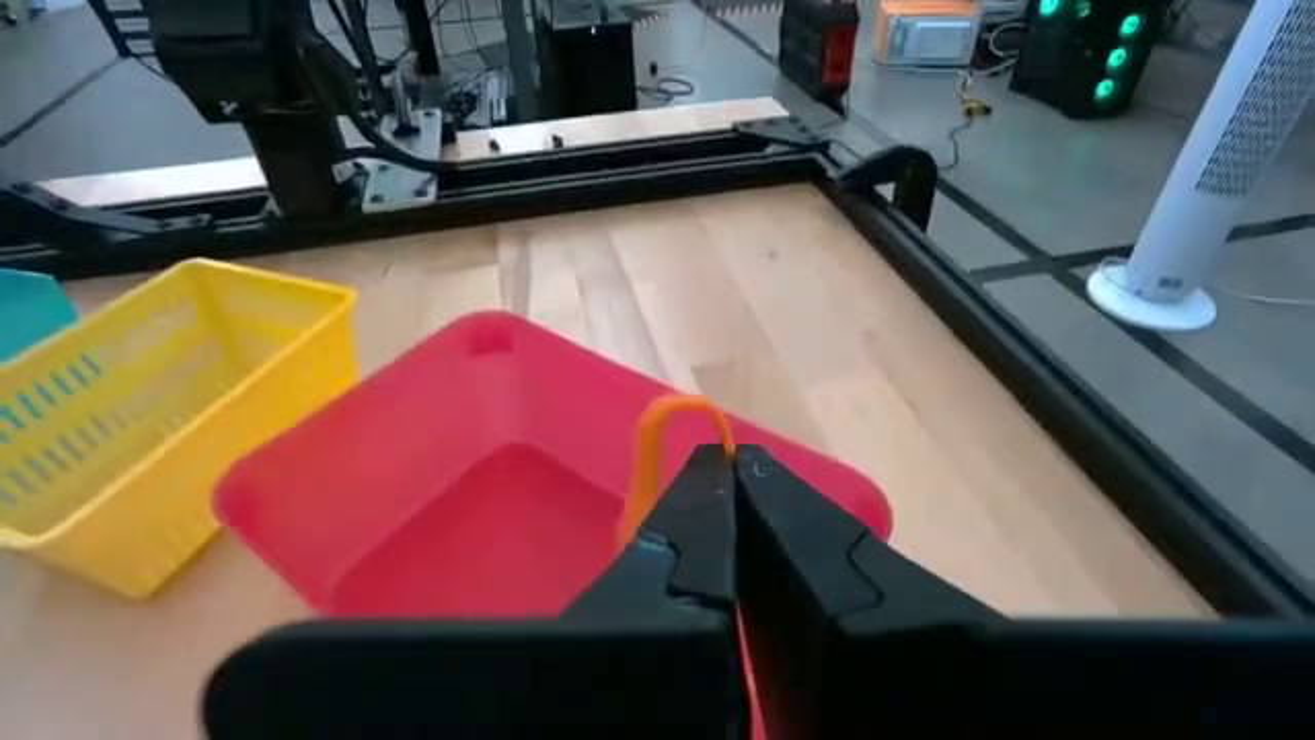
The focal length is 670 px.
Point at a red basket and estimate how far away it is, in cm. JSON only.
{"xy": [426, 504], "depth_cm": 28.4}
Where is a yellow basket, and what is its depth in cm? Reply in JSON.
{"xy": [198, 366], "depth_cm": 34.8}
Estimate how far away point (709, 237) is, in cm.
45.6
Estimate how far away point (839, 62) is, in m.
2.880
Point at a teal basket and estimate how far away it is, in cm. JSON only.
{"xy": [38, 311], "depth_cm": 31.9}
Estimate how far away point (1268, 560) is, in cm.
23.2
